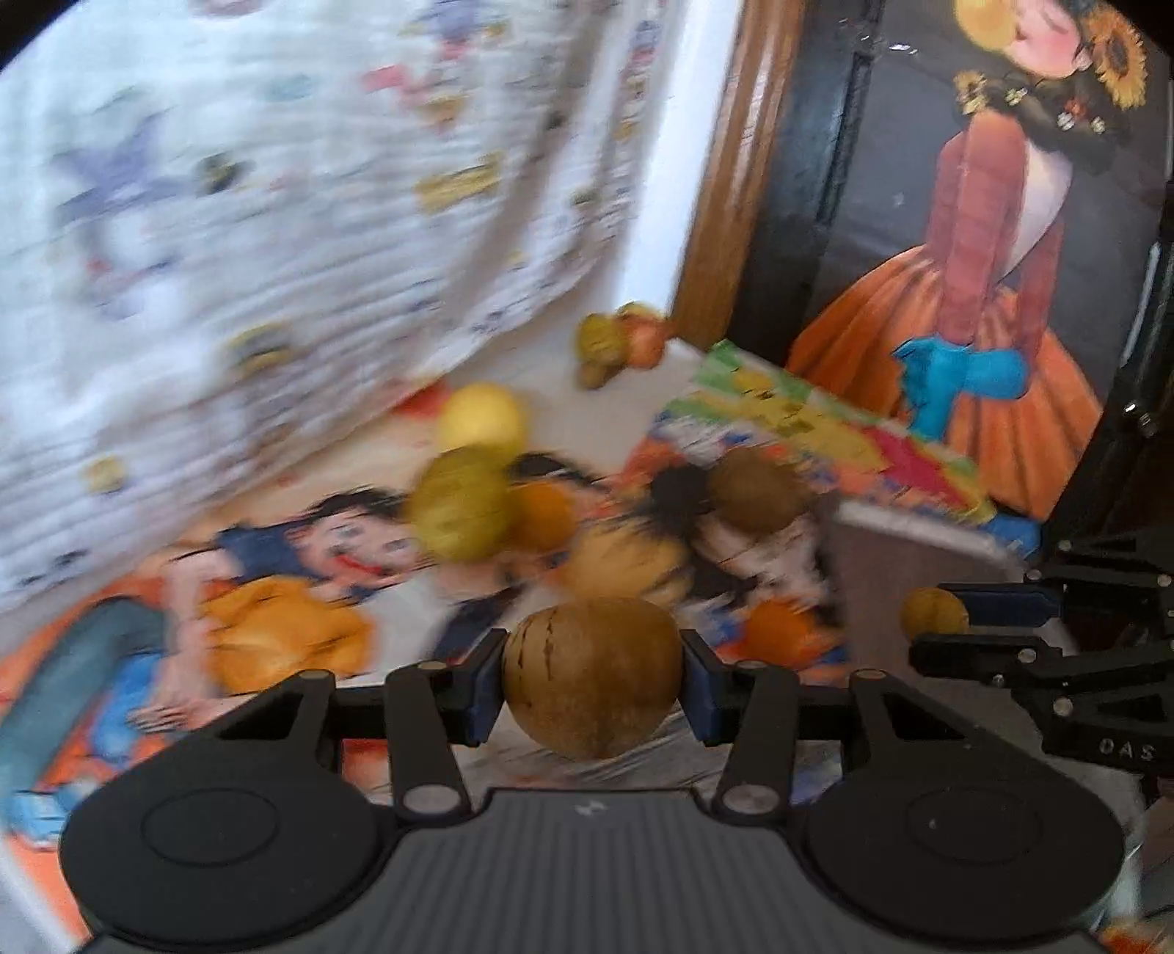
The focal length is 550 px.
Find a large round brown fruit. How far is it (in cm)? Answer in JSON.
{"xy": [588, 671], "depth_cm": 12.1}
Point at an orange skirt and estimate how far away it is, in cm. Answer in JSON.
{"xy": [1025, 445], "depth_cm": 73.5}
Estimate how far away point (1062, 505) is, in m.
0.746
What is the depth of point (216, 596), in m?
0.191
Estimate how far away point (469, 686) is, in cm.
10.7
